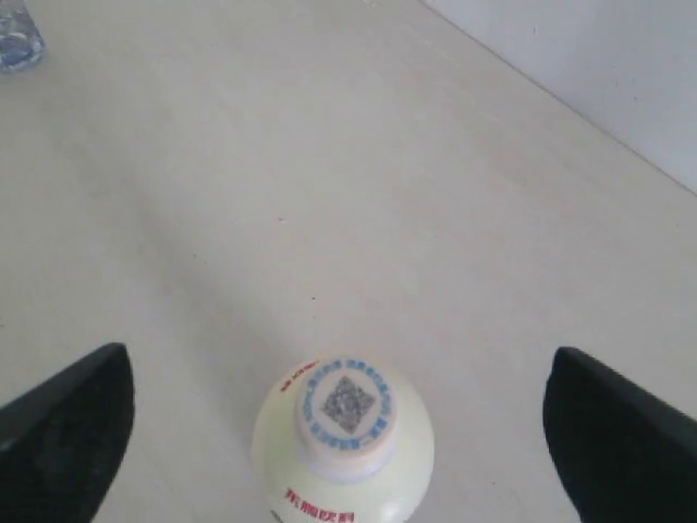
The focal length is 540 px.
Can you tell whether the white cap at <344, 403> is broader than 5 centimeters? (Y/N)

N

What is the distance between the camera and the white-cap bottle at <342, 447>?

14.1 centimeters

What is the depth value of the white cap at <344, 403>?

14.7 centimeters

